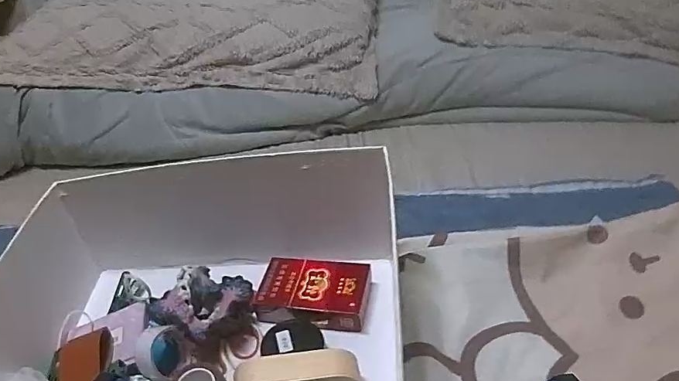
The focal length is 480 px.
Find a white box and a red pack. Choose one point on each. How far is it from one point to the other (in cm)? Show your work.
White box: pixel (229, 213), depth: about 40.3 cm
Red pack: pixel (328, 294), depth: about 37.7 cm
Offset in the image plane: about 10.8 cm
Depth offset = 40.3 - 37.7 = 2.6 cm
Distance = sqrt(offset in the image plane^2 + depth offset^2) = sqrt(10.8^2 + 2.6^2) = 11.1 cm
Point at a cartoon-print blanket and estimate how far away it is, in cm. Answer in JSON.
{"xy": [620, 294], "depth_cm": 36.6}
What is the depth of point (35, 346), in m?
0.344
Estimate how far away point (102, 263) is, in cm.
45.3
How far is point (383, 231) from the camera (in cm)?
40.5
